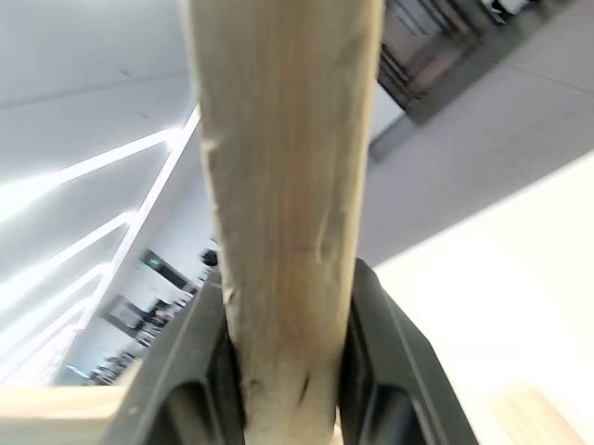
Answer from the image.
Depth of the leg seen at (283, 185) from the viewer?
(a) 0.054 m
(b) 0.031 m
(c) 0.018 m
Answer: (a) 0.054 m
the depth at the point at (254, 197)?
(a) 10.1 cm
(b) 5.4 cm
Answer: (b) 5.4 cm
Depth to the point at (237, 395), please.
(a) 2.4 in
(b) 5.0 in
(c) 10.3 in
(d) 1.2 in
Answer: (a) 2.4 in
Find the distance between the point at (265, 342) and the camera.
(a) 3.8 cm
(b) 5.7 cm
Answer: (b) 5.7 cm
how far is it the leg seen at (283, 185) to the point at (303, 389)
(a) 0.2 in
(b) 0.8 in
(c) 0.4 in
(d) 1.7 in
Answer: (d) 1.7 in
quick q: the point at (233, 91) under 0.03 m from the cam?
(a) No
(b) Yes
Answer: (a) No
